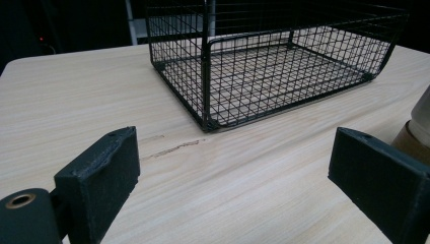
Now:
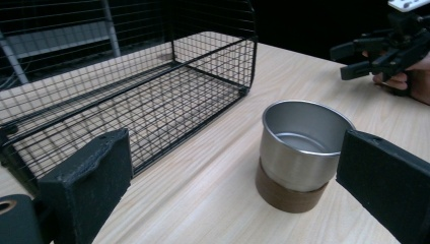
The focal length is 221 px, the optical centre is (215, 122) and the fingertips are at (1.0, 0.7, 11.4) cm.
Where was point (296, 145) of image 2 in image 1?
out of view
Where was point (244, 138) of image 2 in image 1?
[372, 116]
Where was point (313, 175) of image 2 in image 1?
out of view
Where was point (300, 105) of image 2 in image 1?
out of view
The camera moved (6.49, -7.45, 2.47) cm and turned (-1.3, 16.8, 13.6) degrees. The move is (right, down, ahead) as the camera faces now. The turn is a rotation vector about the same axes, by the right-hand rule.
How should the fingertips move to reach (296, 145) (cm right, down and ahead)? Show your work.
Match in image 1: out of view, so can't triangulate
Depth ≈ 23.4 cm
Right of the camera = (x − centre x) × depth ÷ focal length = (296 − 215) × 23.4 ÷ 221 = 8.6 cm
Down from the camera = (y − centre y) × depth ÷ focal length = (145 − 122) × 23.4 ÷ 221 = 2.4 cm
Offset = (right, down, depth) − fingertips = (8.6, 2.4, 23.4) − (1.0, 0.7, 11.4) = (7.6, 1.7, 12.0) cm
Between the fingers? no
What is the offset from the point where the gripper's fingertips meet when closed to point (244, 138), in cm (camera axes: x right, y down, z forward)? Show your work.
Match in image 1: (372, 116)
Lens distortion: small
Corrected for the turn = (372, 116) rotated by (1.3, -16.8, -13.6) degrees = (285, 87)
Parallax in y = 87 − 138 = -51 px
Pixels from centre = 87 − 122 = -35 px
Depth = (focal length × move down − pixels from centre × move ahead) ÷ parallax = (221 × (-7.45) − (-35) × 2.47) ÷ (-51) = (-1646.45 − (-86.45)) ÷ (-51) = -1560 ÷ (-51) = 30.6 cm
Right of the camera = (x − centre x) × depth ÷ focal length = (244 − 215) × 30.6 ÷ 221 = 4.0 cm
Down from the camera = (y − centre y) × depth ÷ focal length = (138 − 122) × 30.6 ÷ 221 = 2.2 cm
Offset = (right, down, depth) − fingertips = (4.0, 2.2, 30.6) − (1.0, 0.7, 11.4) = (3.0, 1.5, 19.2) cm
Between the fingers? no
